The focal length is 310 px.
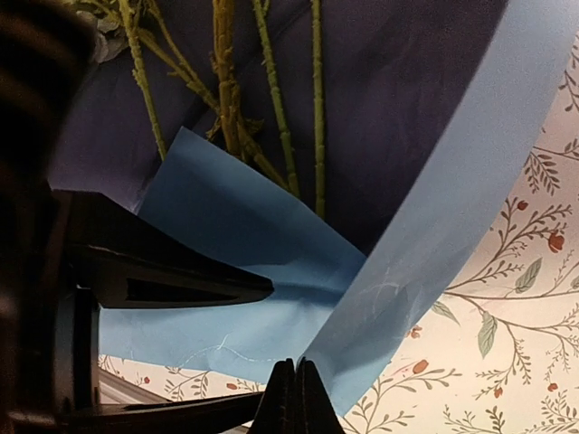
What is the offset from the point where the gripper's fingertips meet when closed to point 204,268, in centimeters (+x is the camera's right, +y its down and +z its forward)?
(-3.1, -3.4, 0.7)

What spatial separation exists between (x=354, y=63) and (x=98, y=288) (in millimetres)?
165

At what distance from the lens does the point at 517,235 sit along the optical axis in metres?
0.14

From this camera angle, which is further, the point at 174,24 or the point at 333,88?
the point at 174,24

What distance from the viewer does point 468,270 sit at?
0.15 metres

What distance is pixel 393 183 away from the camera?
156 millimetres

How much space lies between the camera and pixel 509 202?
5.42 inches

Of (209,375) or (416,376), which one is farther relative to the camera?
(209,375)

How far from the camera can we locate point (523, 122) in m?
0.13

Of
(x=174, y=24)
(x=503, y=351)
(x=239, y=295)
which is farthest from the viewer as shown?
(x=174, y=24)

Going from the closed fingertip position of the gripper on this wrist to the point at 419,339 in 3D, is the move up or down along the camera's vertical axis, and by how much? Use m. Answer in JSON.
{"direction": "down", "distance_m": 0.019}

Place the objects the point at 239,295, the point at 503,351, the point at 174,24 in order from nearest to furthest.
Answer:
the point at 239,295
the point at 503,351
the point at 174,24

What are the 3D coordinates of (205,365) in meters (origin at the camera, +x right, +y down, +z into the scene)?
(-0.059, 0.105, 0.191)

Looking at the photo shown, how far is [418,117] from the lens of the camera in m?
0.15

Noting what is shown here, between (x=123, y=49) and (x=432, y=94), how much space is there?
9.10 inches

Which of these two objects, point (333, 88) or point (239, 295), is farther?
point (333, 88)

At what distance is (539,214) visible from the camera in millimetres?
132

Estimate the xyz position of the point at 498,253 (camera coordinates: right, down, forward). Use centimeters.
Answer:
(11.3, 2.1, 14.1)

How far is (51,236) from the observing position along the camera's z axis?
7.0 centimetres

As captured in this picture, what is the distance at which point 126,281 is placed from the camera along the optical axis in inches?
3.66

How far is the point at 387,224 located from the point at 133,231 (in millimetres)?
122

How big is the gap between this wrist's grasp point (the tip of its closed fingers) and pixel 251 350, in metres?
0.09

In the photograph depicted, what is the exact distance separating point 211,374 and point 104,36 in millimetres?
280

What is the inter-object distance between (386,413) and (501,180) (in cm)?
15.8

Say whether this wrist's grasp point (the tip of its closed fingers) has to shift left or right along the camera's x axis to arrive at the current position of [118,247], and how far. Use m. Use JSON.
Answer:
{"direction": "left", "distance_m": 0.051}

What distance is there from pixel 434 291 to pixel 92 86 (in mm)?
299

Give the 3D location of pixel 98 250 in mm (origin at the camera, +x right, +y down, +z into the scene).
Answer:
(-55, 10, 75)
